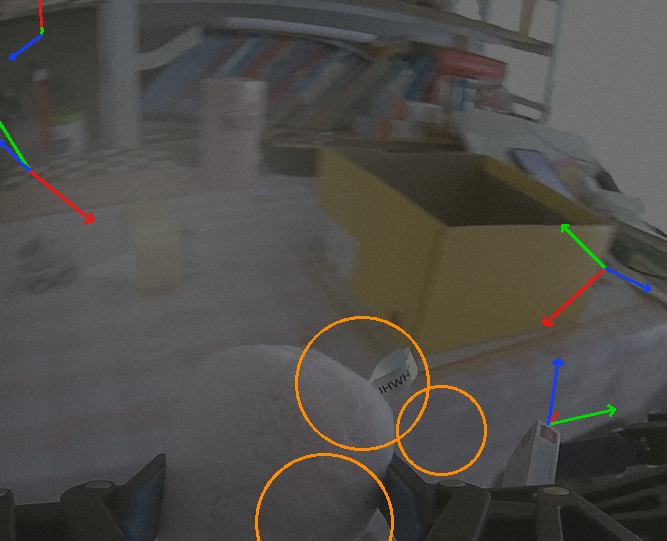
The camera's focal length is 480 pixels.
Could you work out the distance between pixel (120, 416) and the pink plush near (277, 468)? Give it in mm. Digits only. 228
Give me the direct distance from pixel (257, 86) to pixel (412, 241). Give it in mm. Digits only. 405
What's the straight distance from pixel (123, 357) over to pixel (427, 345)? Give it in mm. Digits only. 246
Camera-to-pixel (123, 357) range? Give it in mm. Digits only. 343
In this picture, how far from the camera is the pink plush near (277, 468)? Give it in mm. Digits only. 108
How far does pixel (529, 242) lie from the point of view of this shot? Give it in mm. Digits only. 377
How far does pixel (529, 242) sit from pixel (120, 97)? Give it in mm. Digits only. 630
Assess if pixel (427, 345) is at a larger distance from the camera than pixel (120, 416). Yep
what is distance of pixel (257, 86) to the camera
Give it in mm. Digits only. 650
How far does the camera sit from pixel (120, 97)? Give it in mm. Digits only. 675
